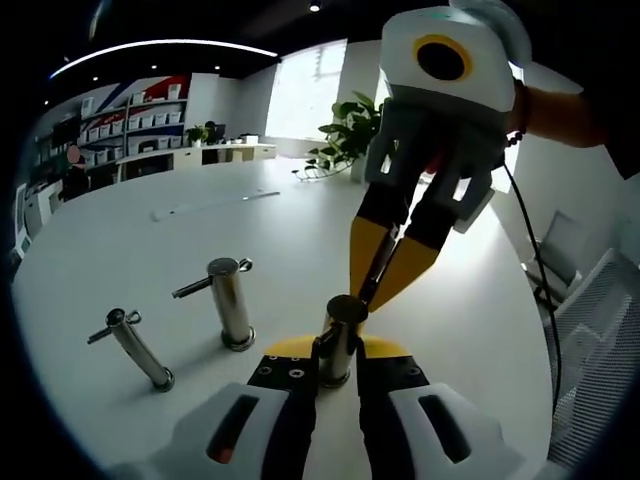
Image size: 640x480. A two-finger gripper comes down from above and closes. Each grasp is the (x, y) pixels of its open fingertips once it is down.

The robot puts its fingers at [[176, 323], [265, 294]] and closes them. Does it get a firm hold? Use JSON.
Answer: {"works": true}

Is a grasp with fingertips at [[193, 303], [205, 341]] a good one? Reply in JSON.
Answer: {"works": true}

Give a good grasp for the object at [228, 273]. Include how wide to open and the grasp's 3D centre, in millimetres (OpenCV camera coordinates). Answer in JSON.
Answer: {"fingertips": [[204, 296], [259, 317]], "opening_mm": 43, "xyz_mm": [-64, 40, 118]}

